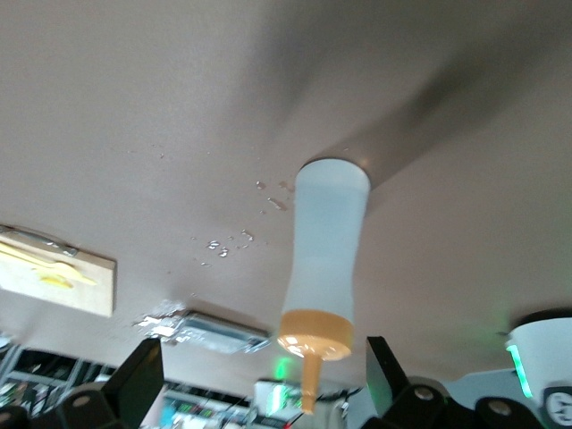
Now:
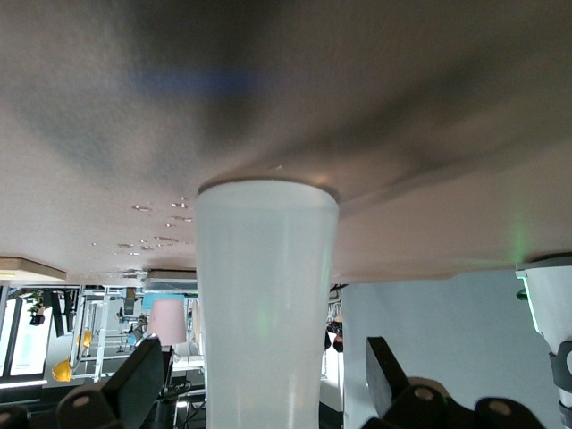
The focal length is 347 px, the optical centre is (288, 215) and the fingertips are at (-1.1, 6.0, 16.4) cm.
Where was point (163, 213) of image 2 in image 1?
[267, 193]
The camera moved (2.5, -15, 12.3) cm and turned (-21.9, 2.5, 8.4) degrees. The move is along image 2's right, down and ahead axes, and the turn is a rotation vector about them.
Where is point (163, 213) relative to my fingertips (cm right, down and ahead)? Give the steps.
In image 1: (267, 193)
Lens distortion: small
With the camera's turn undone = (267, 193) rotated by (21.9, -2.5, -8.4) degrees = (235, 54)
Shift in y = 54 − 213 = -159 px
Pixels from centre = 54 − 215 = -161 px
Depth = (focal length × move down − pixels from centre × move ahead) / shift = (347 × (-15) − (-161) × 12.3) / (-159) = (-5205 − (-1980.3)) / (-159) = -3224.7 / (-159) = 20.3 cm
Right of the camera = (x − centre x) × depth / focal length = (163 − 288) × 20.3 / 347 = -7.3 cm
Down from the camera = (y − centre y) × depth / focal length = (213 − 215) × 20.3 / 347 = -0.1 cm
Offset = (right, down, depth) − fingertips = (-7.3, -0.1, 20.3) − (-1.1, 6.0, 16.4) = (-6.2, -6.1, 3.9) cm
Is that point where the fingertips would close? no
